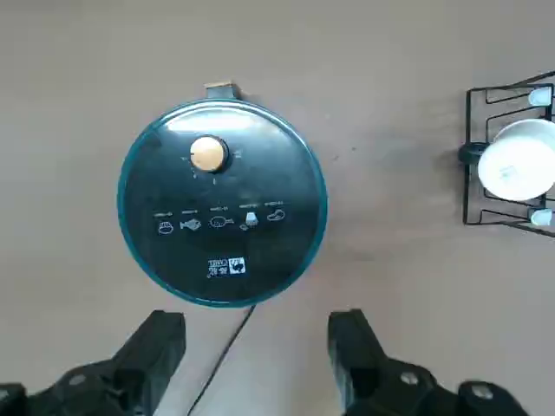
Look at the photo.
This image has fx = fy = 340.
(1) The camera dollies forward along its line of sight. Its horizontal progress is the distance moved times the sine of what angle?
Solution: 9°
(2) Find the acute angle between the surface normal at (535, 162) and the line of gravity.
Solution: 24°
